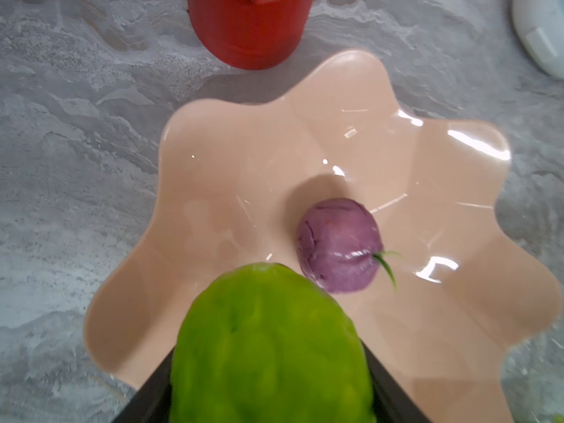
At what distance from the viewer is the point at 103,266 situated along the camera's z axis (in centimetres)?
15.7

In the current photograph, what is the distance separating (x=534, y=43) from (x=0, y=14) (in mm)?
422

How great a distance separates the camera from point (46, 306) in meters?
0.148

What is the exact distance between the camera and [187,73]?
0.176m

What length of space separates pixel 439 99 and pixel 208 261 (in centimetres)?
23.7

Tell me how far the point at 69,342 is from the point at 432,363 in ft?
0.801

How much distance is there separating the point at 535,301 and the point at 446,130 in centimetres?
10.7

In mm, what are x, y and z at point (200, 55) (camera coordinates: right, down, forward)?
(-62, -110, 179)

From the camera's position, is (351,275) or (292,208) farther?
(292,208)

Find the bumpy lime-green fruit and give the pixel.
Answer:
(270,348)

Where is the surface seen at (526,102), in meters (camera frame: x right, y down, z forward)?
(0.233, -0.098, 0.246)

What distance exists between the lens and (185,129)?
12.0 cm

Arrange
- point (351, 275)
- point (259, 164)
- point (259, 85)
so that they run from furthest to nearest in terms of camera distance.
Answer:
point (259, 85) → point (259, 164) → point (351, 275)

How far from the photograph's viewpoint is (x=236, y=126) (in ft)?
0.450

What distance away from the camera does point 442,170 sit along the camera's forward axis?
157 mm

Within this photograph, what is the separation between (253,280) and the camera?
77mm

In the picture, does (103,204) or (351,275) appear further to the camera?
(103,204)

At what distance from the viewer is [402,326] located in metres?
0.175
